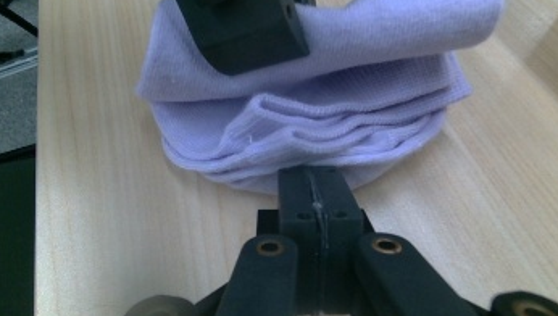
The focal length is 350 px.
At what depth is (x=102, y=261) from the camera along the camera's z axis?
112 mm

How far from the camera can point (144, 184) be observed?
124 mm

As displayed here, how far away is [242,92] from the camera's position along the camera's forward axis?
0.097 metres

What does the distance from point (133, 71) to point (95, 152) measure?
4.1cm

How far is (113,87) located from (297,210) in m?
0.114

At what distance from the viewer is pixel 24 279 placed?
0.582ft

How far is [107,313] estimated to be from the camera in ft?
0.339

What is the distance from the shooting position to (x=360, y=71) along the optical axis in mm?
105

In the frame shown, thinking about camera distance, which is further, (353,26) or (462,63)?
(462,63)

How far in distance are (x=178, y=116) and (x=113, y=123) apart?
0.139 feet

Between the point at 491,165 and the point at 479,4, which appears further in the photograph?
the point at 491,165

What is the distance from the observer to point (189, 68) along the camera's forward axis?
0.291 feet

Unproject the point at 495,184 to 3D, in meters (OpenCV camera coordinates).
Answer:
(0.070, 0.009, 0.113)

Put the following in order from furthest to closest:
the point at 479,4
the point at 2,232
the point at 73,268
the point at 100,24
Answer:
the point at 2,232 > the point at 100,24 > the point at 73,268 > the point at 479,4

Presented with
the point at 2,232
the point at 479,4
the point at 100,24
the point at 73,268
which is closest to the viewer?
the point at 479,4

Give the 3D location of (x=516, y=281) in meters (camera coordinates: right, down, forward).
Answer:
(0.067, 0.035, 0.098)

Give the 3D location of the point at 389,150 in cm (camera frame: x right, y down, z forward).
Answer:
(3.3, -0.2, 10.6)

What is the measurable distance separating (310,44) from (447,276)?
76 mm

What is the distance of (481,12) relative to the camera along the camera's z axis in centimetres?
7.6

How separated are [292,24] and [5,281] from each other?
0.203 metres

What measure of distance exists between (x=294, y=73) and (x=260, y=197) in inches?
1.86

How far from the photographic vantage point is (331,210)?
0.070 meters

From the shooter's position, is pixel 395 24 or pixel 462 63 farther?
pixel 462 63
